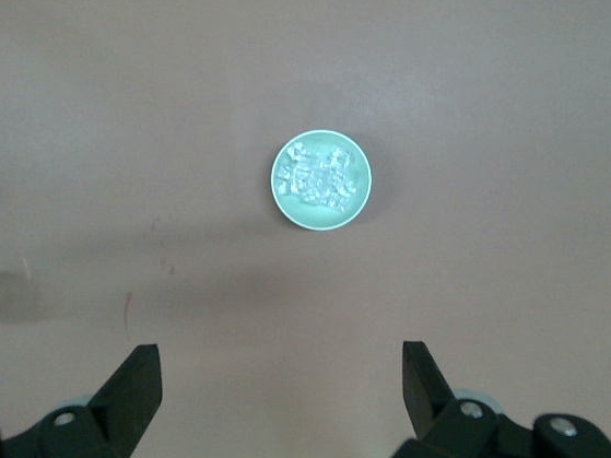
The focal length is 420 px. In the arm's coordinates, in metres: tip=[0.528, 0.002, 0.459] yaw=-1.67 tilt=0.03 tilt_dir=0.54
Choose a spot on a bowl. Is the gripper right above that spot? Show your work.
Bowl: at (313, 216)
Where the gripper would land: (304, 211)
Error right in the image ≈ 0.012 m
Error up in the image ≈ -0.008 m
Image right, in the arm's axes = (cos(yaw), sin(yaw)) = (cos(-1.67), sin(-1.67)) = (-0.099, -0.995)
Image up, in the arm's axes = (-sin(yaw), cos(yaw)) = (0.995, -0.099)
Move = error right × image right + error up × image up = 0.012 × (-0.099, -0.995) + (-0.008) × (0.995, -0.099) = (-0.009, -0.011) m
New position = tip + move = (0.528, 0.002) + (-0.009, -0.011) = (0.519, -0.009) m
Length of the move = √((-0.009)² + (-0.011)²) = 0.014 m
Lined up (within 0.02 m)? 0.014 < 0.02, so yes
